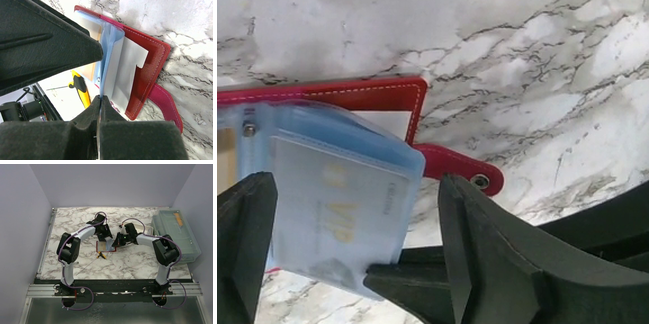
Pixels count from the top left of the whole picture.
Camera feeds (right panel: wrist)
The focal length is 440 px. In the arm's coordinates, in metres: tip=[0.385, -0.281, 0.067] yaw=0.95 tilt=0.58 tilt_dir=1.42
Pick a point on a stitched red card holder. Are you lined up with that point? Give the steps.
Stitched red card holder: pixel (293, 92)
Spot straight below the gripper: (331, 152)
Gap right in the picture: about -0.002 m
Gap up in the picture: about 0.013 m
Picture right, in the arm's axes = (cos(yaw), sin(yaw)) = (cos(0.95), sin(0.95)) = (0.582, 0.813)
Picture up, in the arm's axes = (-sin(yaw), cos(yaw)) = (-0.813, 0.582)
Move = gap right * picture right + gap up * picture up = -0.002 * (0.582, 0.813) + 0.013 * (-0.813, 0.582) = (-0.012, 0.006) m
Goal = tip + move = (0.385, -0.281) + (-0.012, 0.006) = (0.373, -0.275) m
Distance to move = sqrt((-0.012)^2 + 0.006^2) = 0.013 m
Lined up (within 0.02 m)? 0.013 < 0.02, so yes
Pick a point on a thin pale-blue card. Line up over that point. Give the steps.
Thin pale-blue card: pixel (339, 213)
Spot straight below the gripper: (331, 152)
Gap right in the picture: about 0.001 m
Gap up in the picture: about -0.030 m
Picture right, in the arm's axes = (cos(yaw), sin(yaw)) = (cos(0.95), sin(0.95)) = (0.582, 0.813)
Picture up, in the arm's axes = (-sin(yaw), cos(yaw)) = (-0.813, 0.582)
Move = gap right * picture right + gap up * picture up = 0.001 * (0.582, 0.813) + (-0.030) * (-0.813, 0.582) = (0.025, -0.017) m
Goal = tip + move = (0.385, -0.281) + (0.025, -0.017) = (0.410, -0.298) m
Distance to move = sqrt(0.025^2 + (-0.017)^2) = 0.030 m
Lined up before moving (within 0.02 m)? 0.030 >= 0.02, so no
